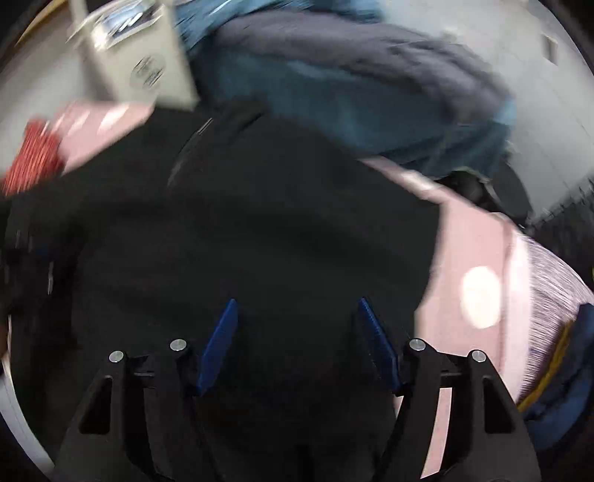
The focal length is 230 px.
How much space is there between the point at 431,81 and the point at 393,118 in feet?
0.573

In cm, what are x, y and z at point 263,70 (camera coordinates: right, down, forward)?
(-12.6, -65.9, 70.2)

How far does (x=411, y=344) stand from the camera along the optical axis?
7.2 cm

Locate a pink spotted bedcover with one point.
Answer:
(479, 267)

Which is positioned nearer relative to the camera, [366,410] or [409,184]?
[366,410]

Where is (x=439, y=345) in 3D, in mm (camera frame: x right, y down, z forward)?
(124, 91, 153)

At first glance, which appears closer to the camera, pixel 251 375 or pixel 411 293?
pixel 251 375

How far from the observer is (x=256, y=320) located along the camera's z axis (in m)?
0.138

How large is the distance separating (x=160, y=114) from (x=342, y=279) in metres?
0.280

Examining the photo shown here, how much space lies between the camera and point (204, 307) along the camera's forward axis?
0.454 feet

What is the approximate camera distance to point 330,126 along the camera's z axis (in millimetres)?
684

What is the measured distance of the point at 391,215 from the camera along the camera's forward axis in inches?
7.29

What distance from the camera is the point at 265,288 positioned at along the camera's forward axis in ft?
0.487

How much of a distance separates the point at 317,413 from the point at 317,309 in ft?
0.234

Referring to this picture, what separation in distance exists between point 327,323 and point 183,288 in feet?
0.330

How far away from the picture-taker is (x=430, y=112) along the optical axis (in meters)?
0.400

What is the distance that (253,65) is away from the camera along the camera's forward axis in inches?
28.09

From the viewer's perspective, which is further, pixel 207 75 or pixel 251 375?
pixel 207 75
